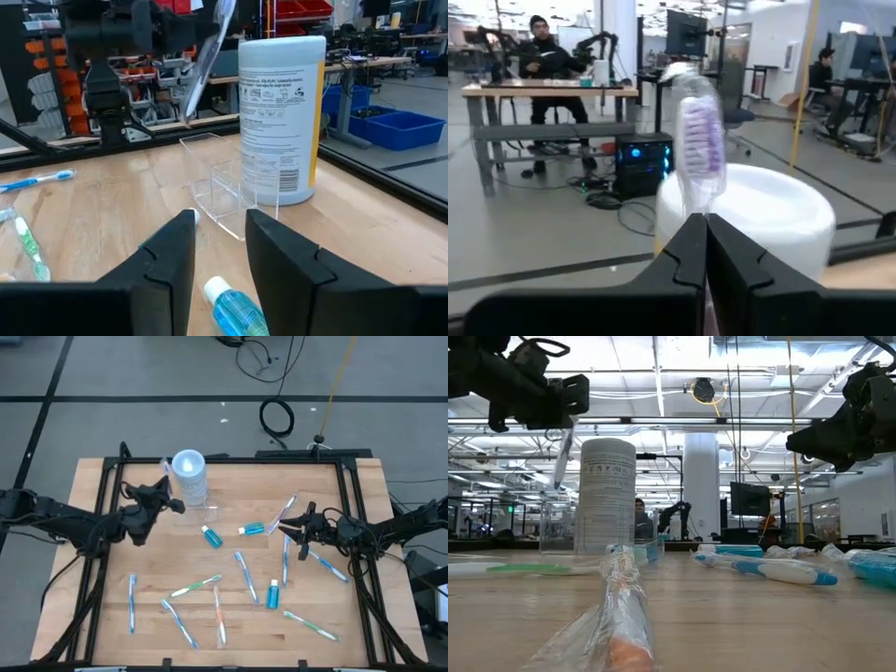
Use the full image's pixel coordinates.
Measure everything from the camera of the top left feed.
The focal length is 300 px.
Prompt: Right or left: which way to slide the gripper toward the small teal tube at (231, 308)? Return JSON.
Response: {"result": "right"}

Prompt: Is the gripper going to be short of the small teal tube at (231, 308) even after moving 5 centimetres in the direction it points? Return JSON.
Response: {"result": true}

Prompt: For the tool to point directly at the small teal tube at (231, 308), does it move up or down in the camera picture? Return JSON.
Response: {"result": "down"}

